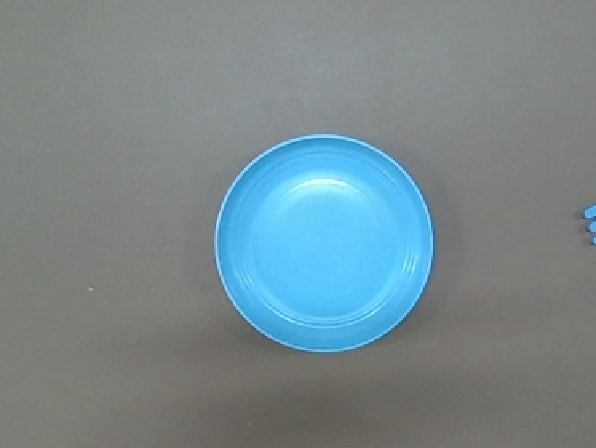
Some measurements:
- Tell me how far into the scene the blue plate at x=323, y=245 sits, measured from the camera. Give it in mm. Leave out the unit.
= 579
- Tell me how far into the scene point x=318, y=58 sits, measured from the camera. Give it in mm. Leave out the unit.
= 573
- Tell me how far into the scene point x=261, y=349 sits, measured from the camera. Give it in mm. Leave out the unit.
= 594
